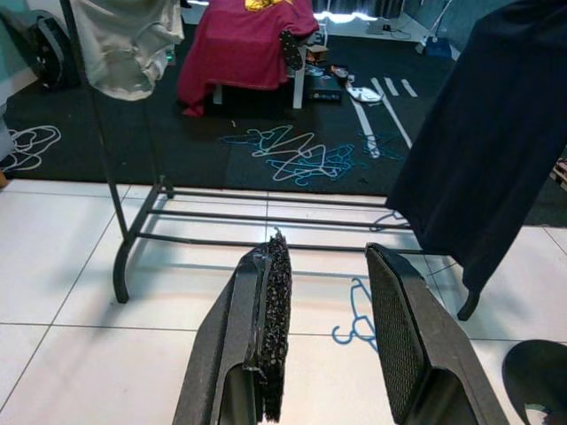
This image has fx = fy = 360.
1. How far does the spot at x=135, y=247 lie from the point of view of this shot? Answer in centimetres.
110.5 cm
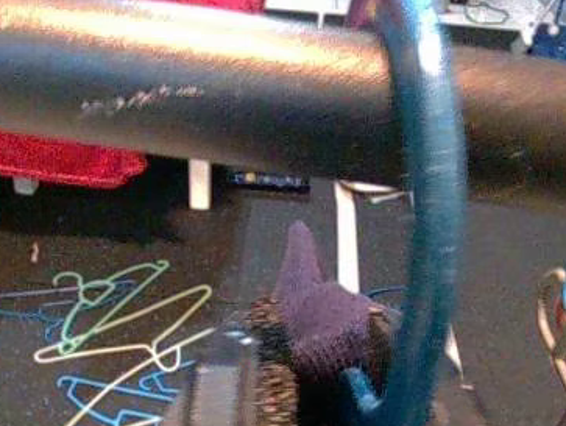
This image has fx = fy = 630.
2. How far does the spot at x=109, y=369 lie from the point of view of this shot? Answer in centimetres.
107.2 cm
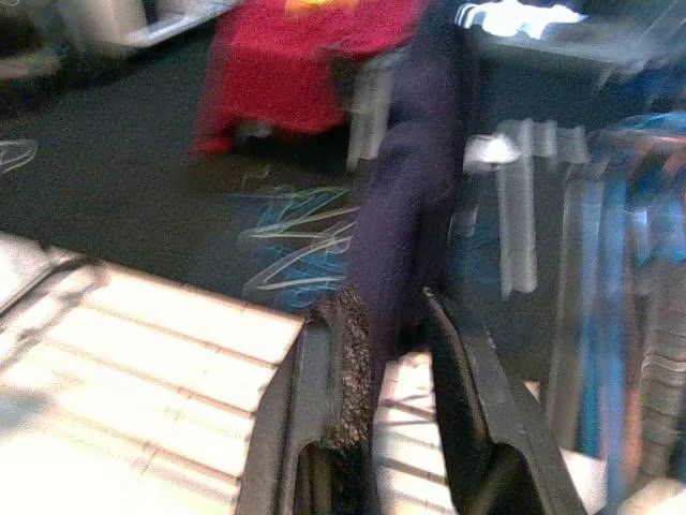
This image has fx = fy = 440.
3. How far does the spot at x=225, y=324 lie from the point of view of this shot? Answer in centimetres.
100.7 cm
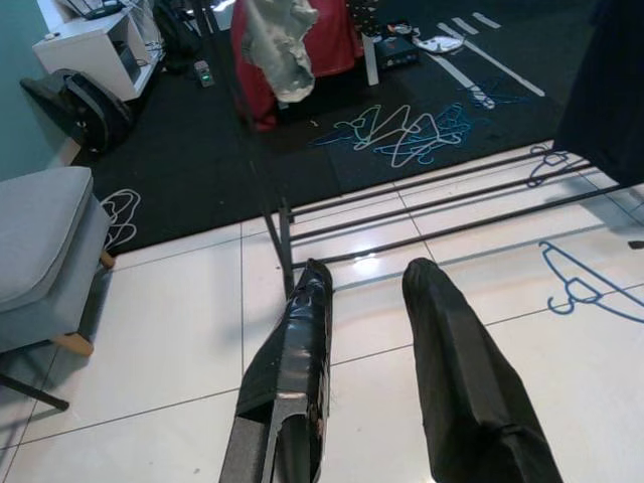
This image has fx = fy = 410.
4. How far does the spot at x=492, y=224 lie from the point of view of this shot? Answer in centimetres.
111.3 cm
